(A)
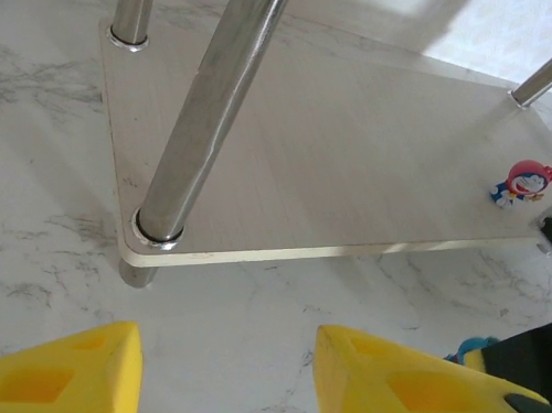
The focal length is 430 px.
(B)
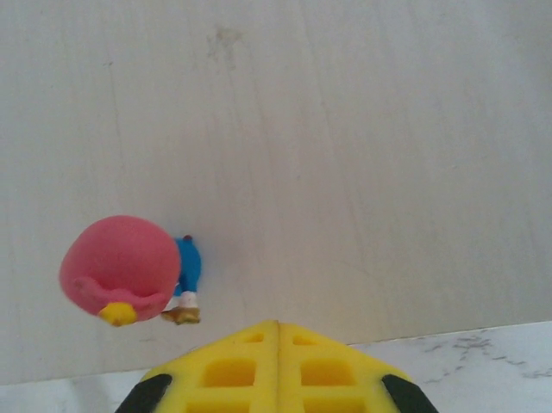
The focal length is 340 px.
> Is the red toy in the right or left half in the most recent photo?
Left
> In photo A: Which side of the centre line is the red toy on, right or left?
Right
